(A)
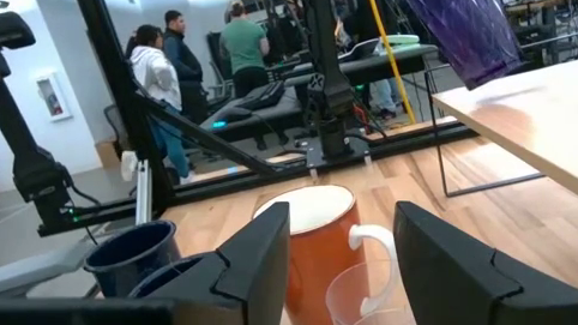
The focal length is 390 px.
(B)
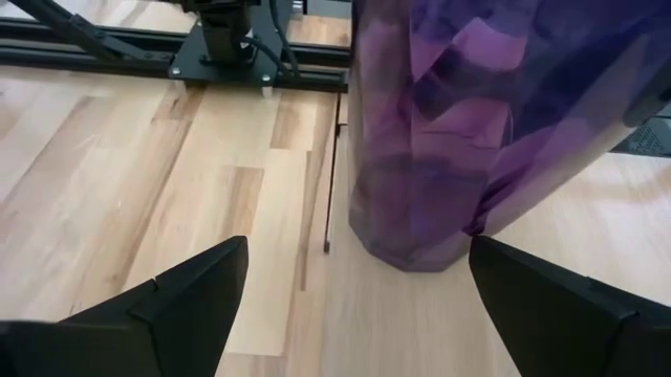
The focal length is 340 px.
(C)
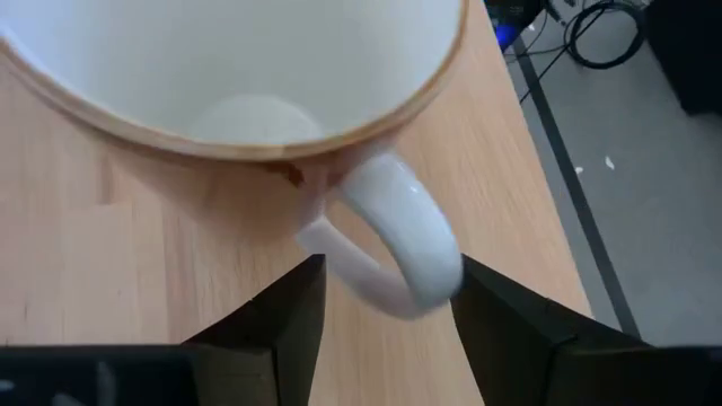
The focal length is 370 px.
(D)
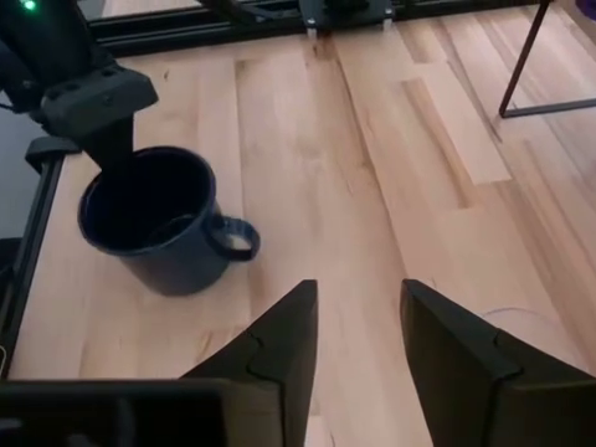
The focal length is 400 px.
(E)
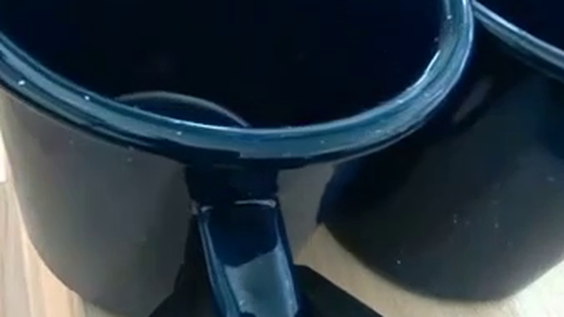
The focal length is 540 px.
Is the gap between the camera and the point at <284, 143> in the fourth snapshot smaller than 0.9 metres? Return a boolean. true
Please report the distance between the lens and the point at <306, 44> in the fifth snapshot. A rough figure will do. Estimated at 0.16 metres.
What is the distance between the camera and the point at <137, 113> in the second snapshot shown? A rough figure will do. I'd say 0.39 metres.
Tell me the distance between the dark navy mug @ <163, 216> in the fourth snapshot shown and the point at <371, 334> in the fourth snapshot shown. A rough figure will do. I get 0.22 metres.
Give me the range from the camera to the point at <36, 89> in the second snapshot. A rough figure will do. Roughly 0.40 metres.
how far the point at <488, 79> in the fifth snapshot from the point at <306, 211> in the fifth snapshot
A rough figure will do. It's about 0.05 metres.
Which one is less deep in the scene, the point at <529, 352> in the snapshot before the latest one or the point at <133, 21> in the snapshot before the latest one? The point at <529, 352> in the snapshot before the latest one is nearer the lens.
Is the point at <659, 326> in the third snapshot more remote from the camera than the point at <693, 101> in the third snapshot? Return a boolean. false
